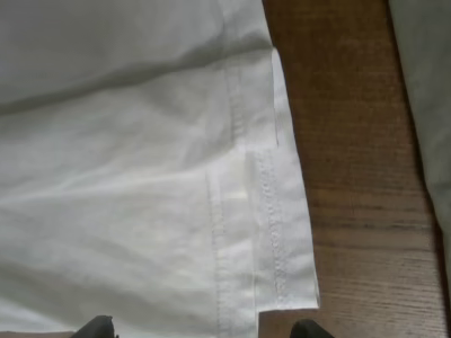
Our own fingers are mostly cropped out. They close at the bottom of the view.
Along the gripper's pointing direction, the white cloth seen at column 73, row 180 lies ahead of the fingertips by 12 cm.
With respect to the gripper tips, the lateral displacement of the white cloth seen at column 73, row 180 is 7 cm to the left.
